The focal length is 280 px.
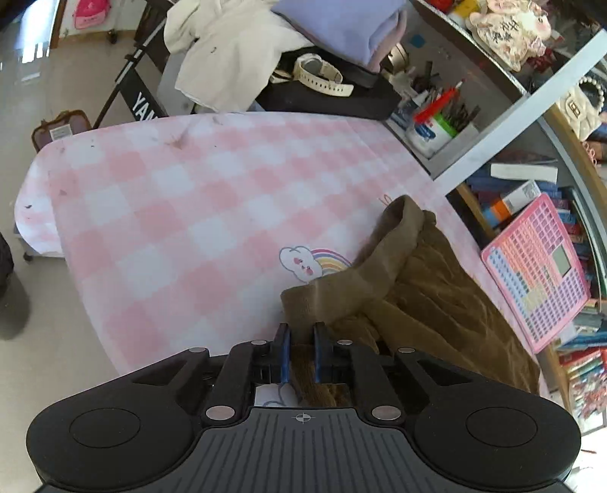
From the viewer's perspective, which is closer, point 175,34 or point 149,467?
point 149,467

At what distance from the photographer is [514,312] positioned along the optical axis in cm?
47.7

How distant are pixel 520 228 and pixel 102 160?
2.102ft

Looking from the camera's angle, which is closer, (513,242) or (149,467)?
(149,467)

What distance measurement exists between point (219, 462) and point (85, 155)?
0.652ft

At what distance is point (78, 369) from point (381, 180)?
2.789ft

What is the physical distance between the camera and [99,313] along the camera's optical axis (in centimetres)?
11.2

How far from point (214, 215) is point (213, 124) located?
107 mm

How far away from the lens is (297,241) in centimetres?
21.4

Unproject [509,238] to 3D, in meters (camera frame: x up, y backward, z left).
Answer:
(0.046, -0.453, -0.405)

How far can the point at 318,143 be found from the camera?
316 millimetres

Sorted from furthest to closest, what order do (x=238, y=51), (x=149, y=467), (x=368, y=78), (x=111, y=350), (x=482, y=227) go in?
1. (x=482, y=227)
2. (x=368, y=78)
3. (x=238, y=51)
4. (x=111, y=350)
5. (x=149, y=467)

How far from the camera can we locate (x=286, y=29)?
31.6 cm

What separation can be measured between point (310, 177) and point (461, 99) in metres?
0.658

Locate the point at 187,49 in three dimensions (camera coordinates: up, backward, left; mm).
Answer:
(368, -358, 202)

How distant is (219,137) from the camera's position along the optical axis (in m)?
0.223

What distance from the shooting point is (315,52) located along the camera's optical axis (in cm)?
36.3

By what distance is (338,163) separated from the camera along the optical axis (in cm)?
31.7

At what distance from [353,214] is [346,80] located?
0.941 feet

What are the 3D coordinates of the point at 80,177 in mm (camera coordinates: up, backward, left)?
(54, -134, 143)

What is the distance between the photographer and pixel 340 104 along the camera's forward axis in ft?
1.242

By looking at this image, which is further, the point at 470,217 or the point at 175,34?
the point at 470,217

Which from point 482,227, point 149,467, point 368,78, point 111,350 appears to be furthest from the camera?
point 482,227
